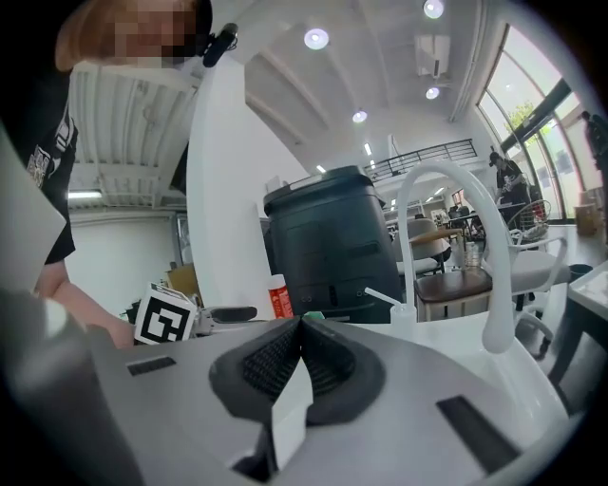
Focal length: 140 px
**Question:** What's the camera's distance to the spot at (208,207), in cm? No need to be exact. Tell me briefly.
**Answer:** About 42 cm.

**Question:** What is the depth value of the spot at (296,144), in cm? No need to be exact. Tell me briefly.
**Answer:** 482 cm from the camera.

**Question:** Compare the spot at (306,166) with the spot at (240,240): which one is closer to the camera? Tell me briefly.
**Answer:** The spot at (240,240) is in front.

**Question:** What's the length of the vector from the spot at (208,207) to the spot at (343,121), in cm? No need to be exact. Tell me briefly.
**Answer:** 566 cm

**Question:** Which is nearer to us in this shot, the spot at (234,252) or the spot at (343,121)? Tell me briefly.
**Answer:** The spot at (234,252) is closer.

**Question:** Straight-line distance, the spot at (240,240) to the spot at (296,144), in cm? No need to be exact. Tell me briefly.
**Answer:** They're about 574 cm apart.

**Question:** Check whether the distance from the camera to the spot at (286,209) exceeds 40 cm. Return a boolean.
**Answer:** True

**Question:** How much distance lies between the spot at (234,252) and the spot at (286,209), point to point, in cm? No need to be exact. Tell me briefly.
**Answer:** Roughly 28 cm in a straight line.

